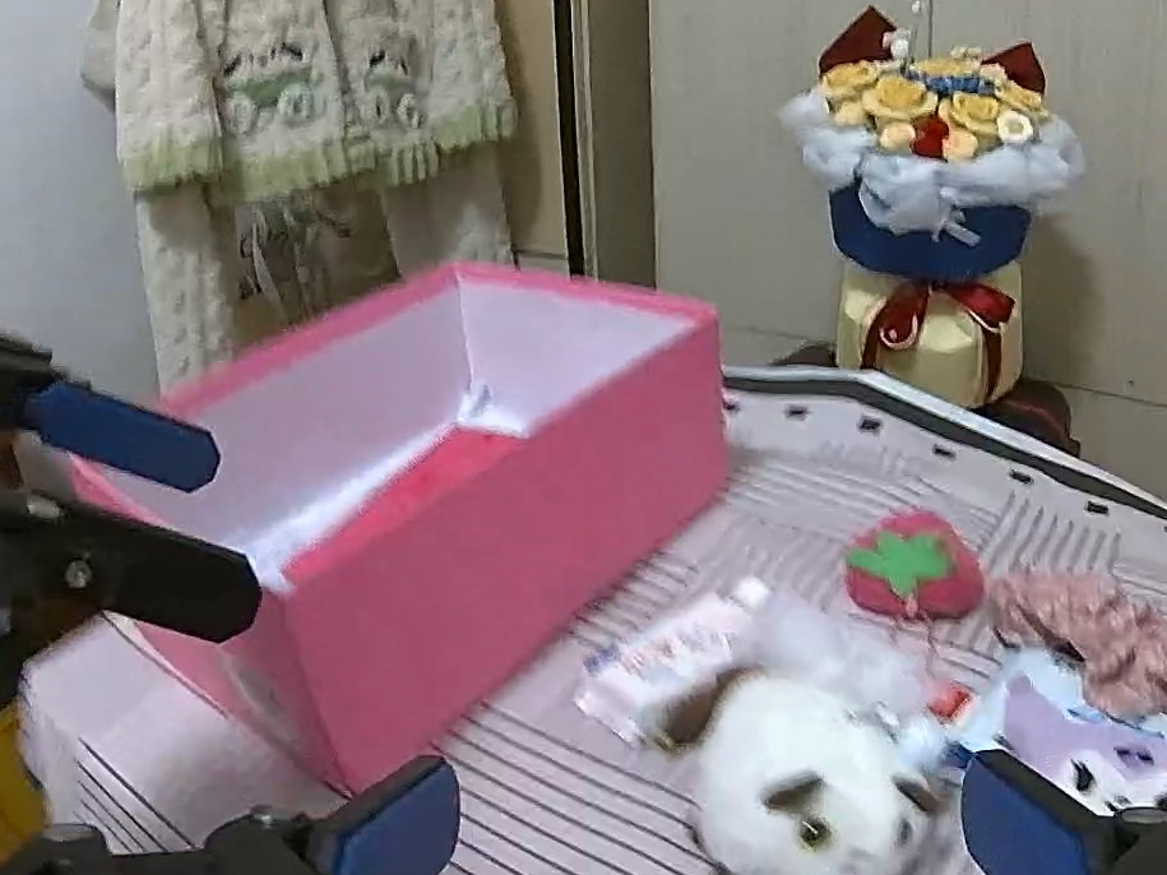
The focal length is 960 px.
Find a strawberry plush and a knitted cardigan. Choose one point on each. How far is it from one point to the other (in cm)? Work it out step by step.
Strawberry plush: pixel (911, 563), depth ≈ 44.5 cm
Knitted cardigan: pixel (299, 27), depth ≈ 97.4 cm
Offset in the image plane ≈ 89.7 cm
Depth offset = 97.4 − 44.5 = 52.9 cm
Distance = √(offset in the image plane² + depth offset²) = √(89.7² + 52.9²) = 104.1 cm
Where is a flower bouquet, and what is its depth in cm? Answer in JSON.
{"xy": [930, 180], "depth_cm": 76.8}
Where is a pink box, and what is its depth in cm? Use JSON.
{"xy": [503, 537], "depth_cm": 39.7}
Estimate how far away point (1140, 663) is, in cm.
36.5
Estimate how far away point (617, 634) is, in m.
0.460
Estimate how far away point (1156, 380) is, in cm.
103.4
